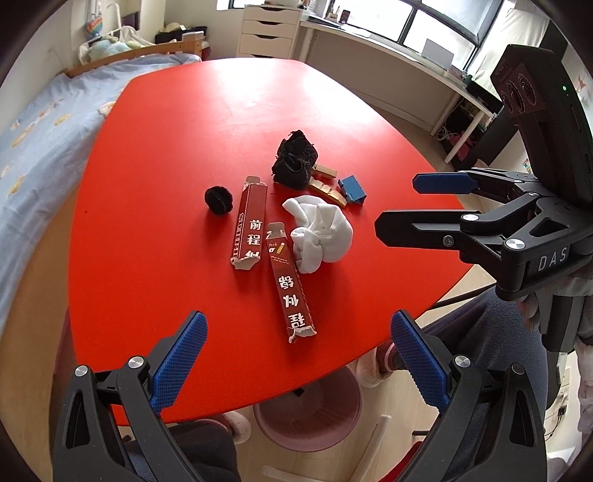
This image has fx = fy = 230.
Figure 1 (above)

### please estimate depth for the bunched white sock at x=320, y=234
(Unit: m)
0.160 m

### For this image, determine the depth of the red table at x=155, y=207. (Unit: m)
0.183 m

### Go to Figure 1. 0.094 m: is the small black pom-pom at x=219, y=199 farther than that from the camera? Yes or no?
yes

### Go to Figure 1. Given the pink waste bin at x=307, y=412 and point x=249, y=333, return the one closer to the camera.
point x=249, y=333

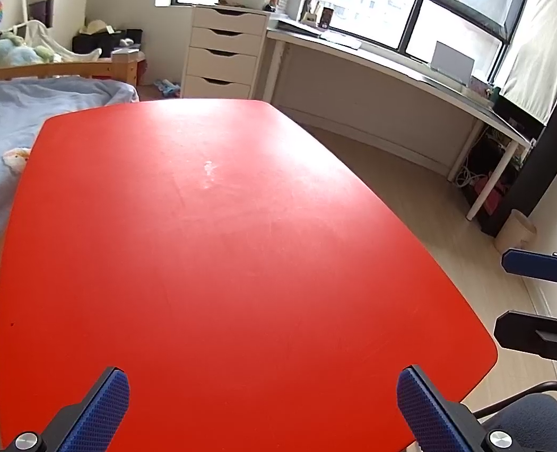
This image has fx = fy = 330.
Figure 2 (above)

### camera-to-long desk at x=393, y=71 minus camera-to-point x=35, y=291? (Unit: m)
1.036 m

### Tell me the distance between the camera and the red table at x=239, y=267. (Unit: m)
0.327 m

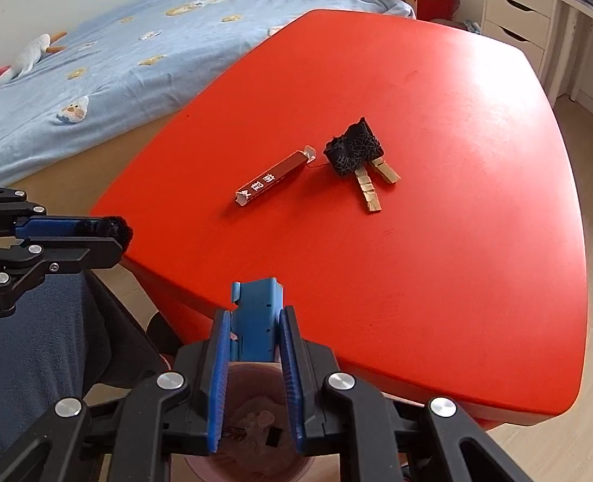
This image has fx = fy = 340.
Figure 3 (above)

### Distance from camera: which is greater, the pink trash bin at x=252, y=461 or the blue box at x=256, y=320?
the pink trash bin

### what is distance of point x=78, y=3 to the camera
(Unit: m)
1.074 m

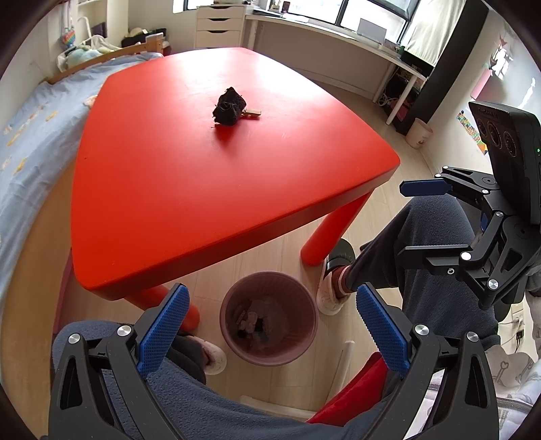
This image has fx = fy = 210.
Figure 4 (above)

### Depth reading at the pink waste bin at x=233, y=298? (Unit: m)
0.452 m

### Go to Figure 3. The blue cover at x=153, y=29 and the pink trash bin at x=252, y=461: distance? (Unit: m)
1.305 m

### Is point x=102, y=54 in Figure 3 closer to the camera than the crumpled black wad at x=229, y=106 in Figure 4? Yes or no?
no

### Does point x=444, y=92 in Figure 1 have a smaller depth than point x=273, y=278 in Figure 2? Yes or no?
no

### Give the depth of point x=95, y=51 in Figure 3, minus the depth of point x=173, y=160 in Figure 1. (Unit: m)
0.687 m

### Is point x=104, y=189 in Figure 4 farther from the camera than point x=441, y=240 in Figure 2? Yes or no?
no

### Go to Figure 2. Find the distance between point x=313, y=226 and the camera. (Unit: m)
0.412 m

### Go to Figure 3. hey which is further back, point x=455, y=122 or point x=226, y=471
point x=226, y=471

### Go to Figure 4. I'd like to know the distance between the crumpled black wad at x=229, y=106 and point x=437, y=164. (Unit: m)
1.720 m

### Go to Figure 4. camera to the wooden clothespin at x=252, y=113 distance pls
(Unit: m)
0.286 m

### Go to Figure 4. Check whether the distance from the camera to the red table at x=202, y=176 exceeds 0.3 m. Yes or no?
no

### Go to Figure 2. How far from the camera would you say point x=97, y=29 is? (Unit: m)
1.553 m

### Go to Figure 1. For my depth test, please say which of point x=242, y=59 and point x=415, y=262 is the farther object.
point x=242, y=59

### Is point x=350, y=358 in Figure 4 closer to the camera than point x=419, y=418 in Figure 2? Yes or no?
no

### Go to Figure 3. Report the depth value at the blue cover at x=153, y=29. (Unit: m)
0.934 m

